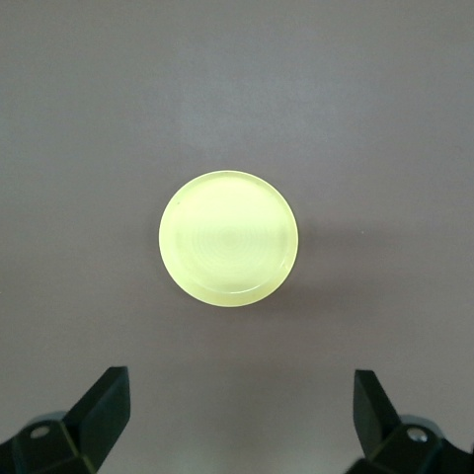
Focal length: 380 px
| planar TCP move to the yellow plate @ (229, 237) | 0.041 meters to the left; 0.019 meters up |
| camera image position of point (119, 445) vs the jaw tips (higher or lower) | lower |
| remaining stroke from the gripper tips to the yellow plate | 0.365 meters |
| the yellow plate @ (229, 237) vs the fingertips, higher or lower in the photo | higher |
